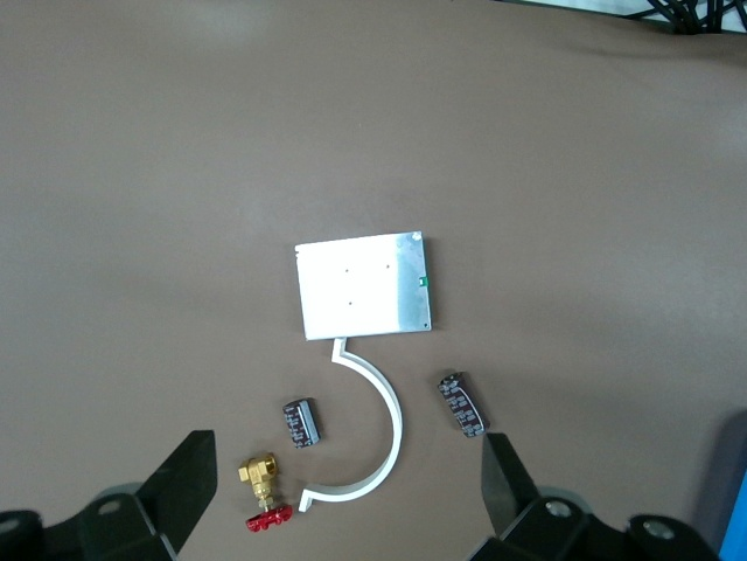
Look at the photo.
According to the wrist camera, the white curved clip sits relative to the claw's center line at 19.2 centimetres down.
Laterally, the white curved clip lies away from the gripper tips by 4.3 centimetres to the left.
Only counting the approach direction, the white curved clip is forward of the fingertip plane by 31.0 centimetres.
